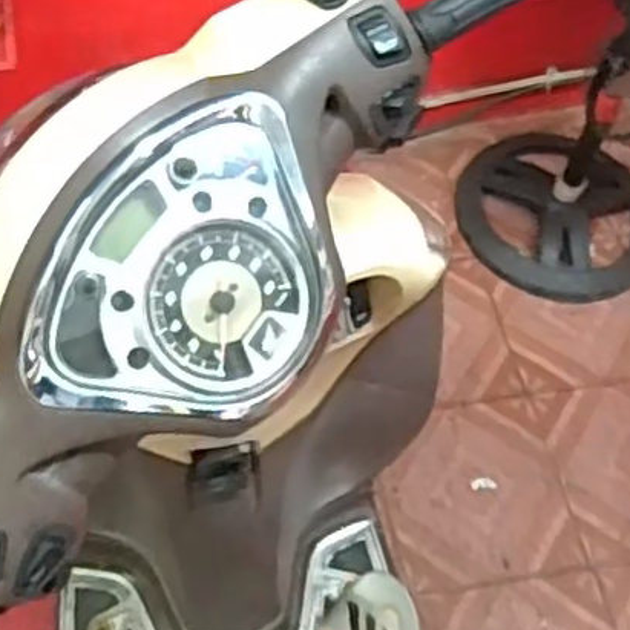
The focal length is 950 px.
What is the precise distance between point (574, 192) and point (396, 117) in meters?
1.343

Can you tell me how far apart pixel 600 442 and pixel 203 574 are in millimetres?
919

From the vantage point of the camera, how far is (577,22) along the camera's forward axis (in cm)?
192.2

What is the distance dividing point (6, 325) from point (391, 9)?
286 mm

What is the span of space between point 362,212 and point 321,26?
0.748ft

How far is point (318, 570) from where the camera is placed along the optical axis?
1.193 m

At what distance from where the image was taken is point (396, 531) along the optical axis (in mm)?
1646

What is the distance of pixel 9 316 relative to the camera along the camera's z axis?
49.6 centimetres

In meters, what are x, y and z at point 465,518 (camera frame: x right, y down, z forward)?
(0.242, 0.323, 1.678)

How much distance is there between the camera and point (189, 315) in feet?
1.778

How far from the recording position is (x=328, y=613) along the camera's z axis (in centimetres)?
116.3

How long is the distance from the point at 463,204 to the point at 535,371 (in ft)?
1.260

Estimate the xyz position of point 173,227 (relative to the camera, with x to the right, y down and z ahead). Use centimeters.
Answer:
(-7.9, -4.9, 52.6)

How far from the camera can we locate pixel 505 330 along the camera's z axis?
182.6 centimetres

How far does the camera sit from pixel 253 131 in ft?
1.746

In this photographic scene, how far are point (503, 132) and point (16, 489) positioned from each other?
164.7 centimetres

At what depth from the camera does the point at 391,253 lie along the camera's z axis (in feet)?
2.430

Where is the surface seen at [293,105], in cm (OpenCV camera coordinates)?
(-1.2, -12.1, 53.5)
